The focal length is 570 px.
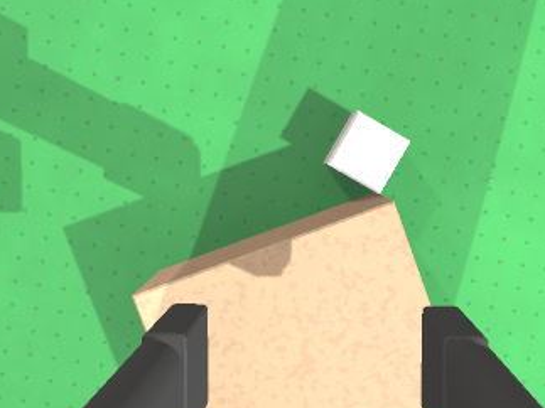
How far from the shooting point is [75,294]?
24.0 centimetres

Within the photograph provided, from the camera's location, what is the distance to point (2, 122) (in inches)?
9.21

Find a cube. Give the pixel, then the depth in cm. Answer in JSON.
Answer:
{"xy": [366, 152], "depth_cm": 20.8}

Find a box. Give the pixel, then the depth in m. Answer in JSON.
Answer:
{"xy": [302, 341], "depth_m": 0.195}

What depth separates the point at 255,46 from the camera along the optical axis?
0.228 metres

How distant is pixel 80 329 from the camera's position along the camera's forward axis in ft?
0.791

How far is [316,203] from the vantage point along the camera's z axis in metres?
0.233

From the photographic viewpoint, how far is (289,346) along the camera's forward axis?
19.5 centimetres

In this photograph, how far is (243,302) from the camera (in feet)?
0.637

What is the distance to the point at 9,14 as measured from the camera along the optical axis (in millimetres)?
230
